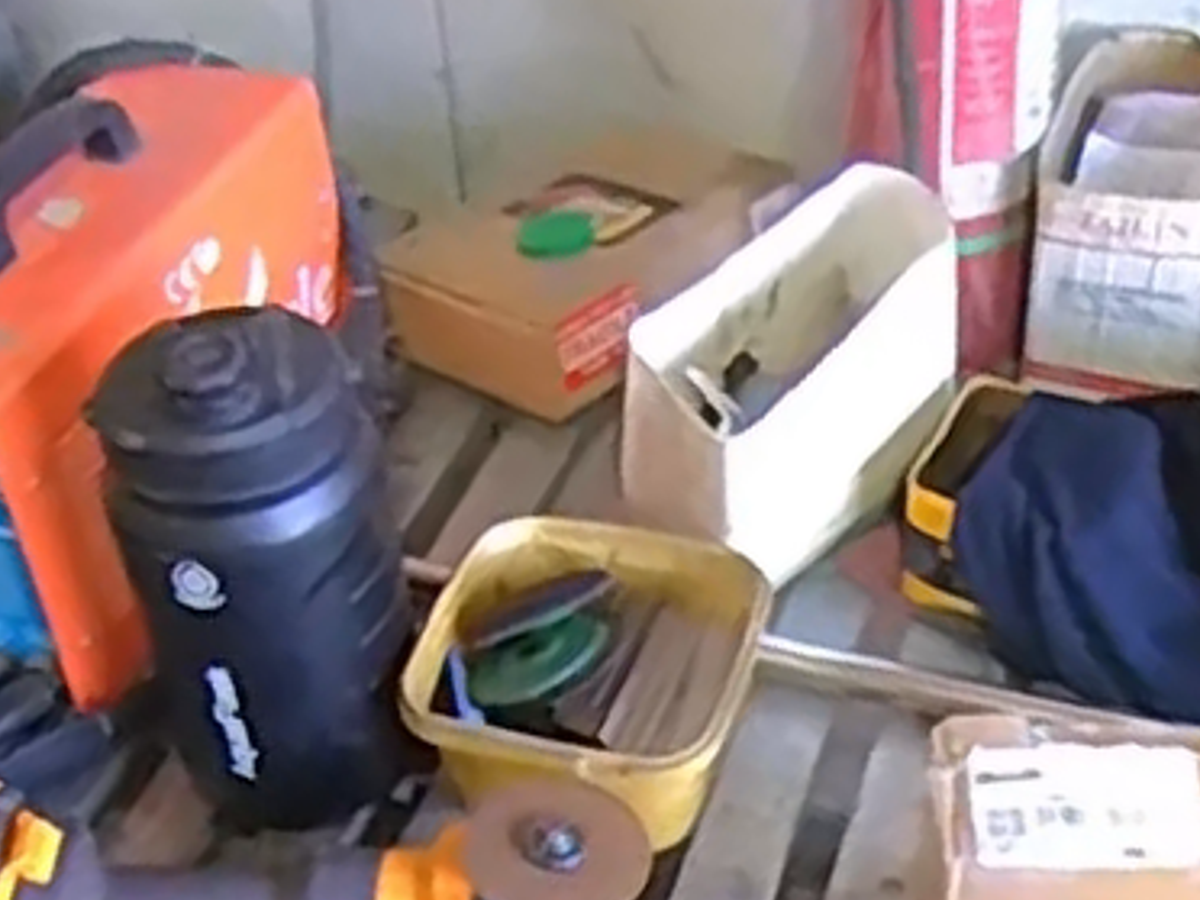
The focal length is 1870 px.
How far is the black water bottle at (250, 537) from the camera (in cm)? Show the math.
Opposite edges: (223, 309), (314, 828)
True size: about 27.6 cm
Size in pixels = sqrt((314 - 223)^2 + (828 - 309)^2) = 527 px
Depth = focal length * true size / size in pixels = 1870 * 27.6 / 527 = 97.9 cm
